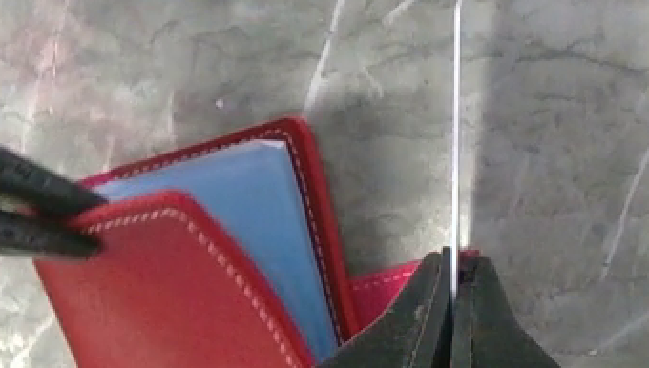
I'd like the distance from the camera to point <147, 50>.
The camera is 0.220 metres from point <147, 50>.
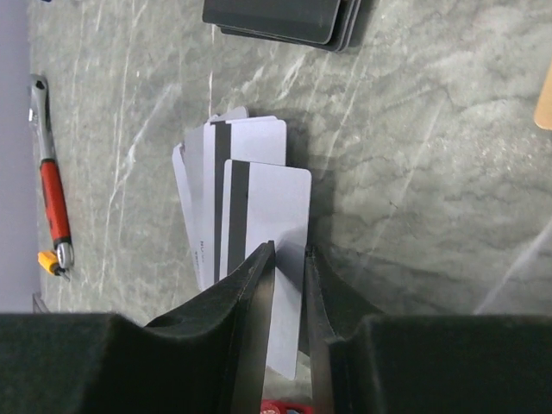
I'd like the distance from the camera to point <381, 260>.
The camera is 0.129 metres from point <381, 260>.
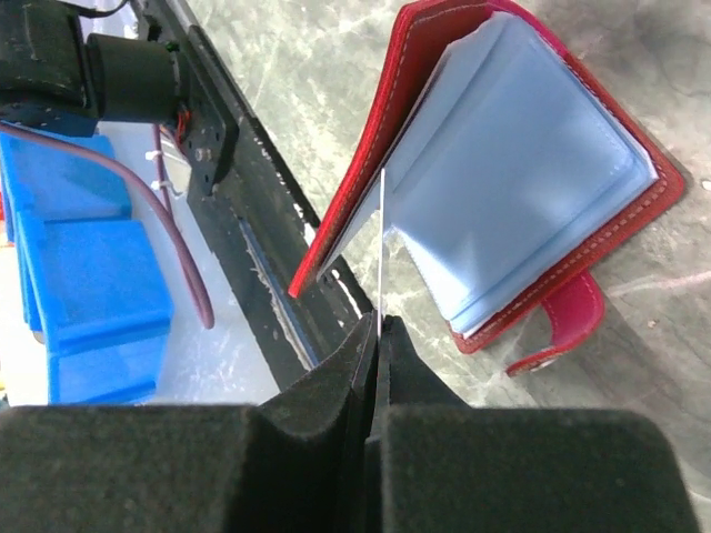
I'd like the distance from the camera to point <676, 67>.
The camera is 0.126 metres from point <676, 67>.
